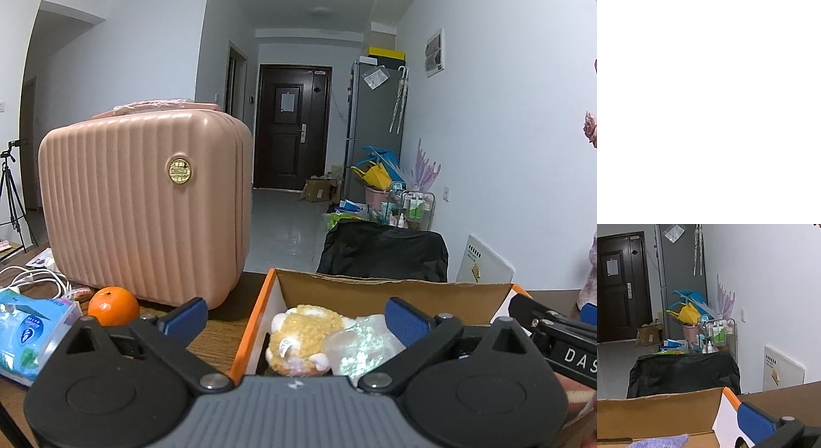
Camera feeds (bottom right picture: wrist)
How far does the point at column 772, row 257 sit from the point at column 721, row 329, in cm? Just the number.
71.8
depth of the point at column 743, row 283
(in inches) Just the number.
64.7
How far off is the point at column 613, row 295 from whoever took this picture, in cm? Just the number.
419.6
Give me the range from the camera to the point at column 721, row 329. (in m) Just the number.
1.734
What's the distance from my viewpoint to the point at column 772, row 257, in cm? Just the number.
116.7
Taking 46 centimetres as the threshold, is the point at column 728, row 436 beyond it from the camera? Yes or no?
No
